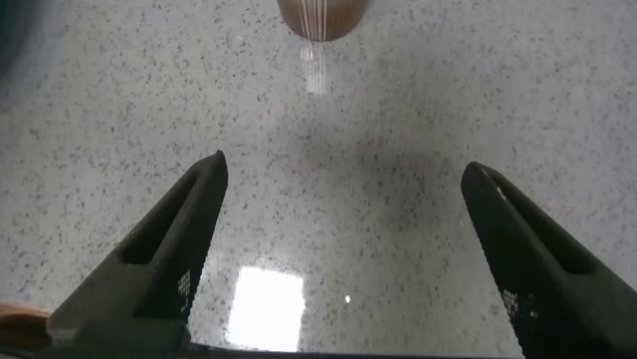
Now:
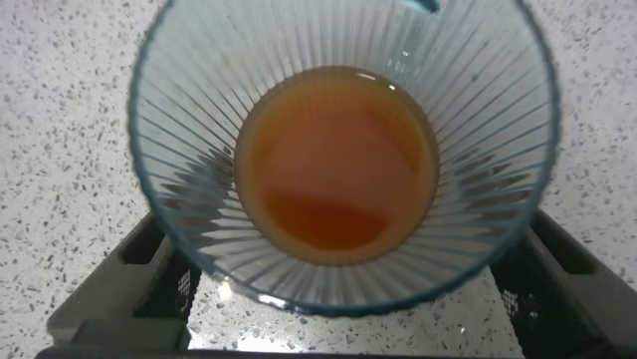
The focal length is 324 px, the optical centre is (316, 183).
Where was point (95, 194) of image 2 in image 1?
[167, 11]
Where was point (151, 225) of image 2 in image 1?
on the gripper
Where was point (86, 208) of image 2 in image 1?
[163, 20]
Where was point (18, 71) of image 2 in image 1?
out of view
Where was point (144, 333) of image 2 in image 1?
on the gripper
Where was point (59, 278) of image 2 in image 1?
[151, 62]
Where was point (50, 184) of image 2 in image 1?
[136, 6]
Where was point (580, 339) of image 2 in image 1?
on the gripper
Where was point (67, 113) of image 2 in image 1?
out of view
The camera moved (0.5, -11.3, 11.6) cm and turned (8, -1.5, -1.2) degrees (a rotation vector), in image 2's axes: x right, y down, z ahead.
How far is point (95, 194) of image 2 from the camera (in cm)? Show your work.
Same point in image 1: (167, 11)
Lens distortion: small
With the camera's turn undone = (167, 11) rotated by (-8, 1.5, 1.2) degrees = (189, 64)
Disparity in y = 64 - 194 = -130 px
Pixels from centre = 64 - 183 = -119 px
Depth = (focal length × move down - pixels from centre × move ahead) / disparity = (324 × (-11.3) - (-119) × 11.6) / (-130) = (-3661.2 - (-1380.4)) / (-130) = -2280.8 / (-130) = 17.5 cm
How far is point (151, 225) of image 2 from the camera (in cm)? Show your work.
Same point in image 1: it moves with the camera, so can't triangulate
Depth ≈ 8.6 cm
